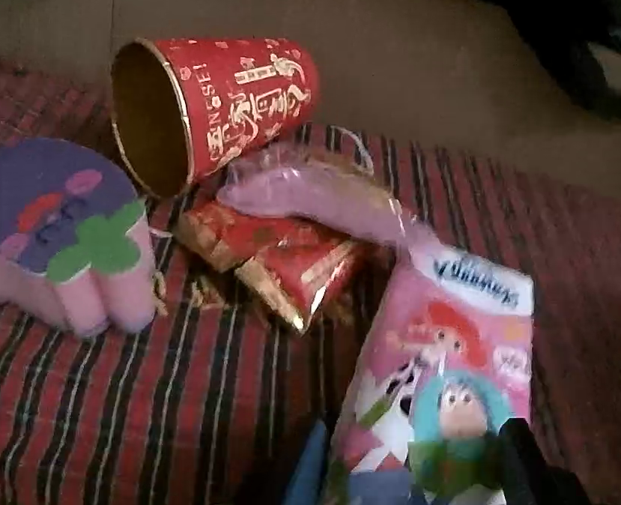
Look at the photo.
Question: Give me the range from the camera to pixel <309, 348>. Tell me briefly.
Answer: Estimated at 155 mm.

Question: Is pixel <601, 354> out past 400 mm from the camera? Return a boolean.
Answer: False

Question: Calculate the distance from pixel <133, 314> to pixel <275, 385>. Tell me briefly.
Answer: Approximately 52 mm.

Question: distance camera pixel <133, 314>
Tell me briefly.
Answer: Close to 142 mm.

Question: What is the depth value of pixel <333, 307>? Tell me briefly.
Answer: 168 mm, roughly.

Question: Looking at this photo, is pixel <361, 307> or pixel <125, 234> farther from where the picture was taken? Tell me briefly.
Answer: Pixel <361, 307>, it's more distant.

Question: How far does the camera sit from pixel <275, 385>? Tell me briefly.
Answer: Looks like 143 mm.

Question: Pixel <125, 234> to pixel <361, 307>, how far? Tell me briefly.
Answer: Somewhere around 89 mm.

